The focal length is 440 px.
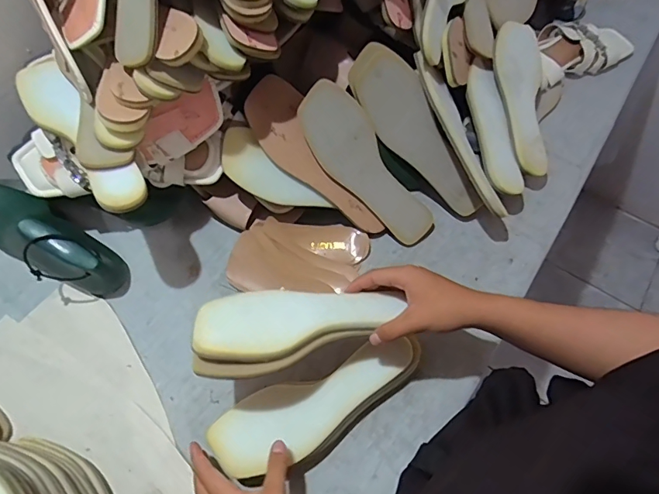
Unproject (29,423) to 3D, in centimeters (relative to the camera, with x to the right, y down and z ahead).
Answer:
(-34.9, 20.6, 51.6)

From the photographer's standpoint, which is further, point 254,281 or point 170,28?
point 254,281

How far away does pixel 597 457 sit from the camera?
0.222 metres

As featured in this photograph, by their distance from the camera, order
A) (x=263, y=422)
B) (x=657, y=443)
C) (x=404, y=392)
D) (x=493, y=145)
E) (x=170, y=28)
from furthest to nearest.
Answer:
(x=493, y=145), (x=404, y=392), (x=263, y=422), (x=170, y=28), (x=657, y=443)

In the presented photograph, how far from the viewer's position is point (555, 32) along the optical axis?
72.0 centimetres

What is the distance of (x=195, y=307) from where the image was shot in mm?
589

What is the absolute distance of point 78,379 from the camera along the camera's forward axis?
539 millimetres

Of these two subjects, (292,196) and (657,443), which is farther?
(292,196)

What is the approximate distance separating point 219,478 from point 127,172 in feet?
1.048

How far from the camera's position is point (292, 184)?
0.573 m

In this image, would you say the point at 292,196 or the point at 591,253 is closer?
the point at 292,196

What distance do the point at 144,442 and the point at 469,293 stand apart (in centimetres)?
40.1

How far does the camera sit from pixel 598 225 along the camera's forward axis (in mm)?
1419

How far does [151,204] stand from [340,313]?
1.137 ft

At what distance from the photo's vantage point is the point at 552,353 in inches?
15.93

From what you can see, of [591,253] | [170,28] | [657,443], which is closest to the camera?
[657,443]

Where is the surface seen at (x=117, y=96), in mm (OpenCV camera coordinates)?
(-214, -152, 448)

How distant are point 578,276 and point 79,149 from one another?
4.517 ft

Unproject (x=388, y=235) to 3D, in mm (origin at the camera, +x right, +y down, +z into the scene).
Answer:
(81, -15, 607)

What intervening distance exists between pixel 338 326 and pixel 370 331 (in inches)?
1.35

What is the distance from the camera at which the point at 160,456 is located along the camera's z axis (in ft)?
1.657

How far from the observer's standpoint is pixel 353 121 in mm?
557

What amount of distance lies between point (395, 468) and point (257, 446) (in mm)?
153
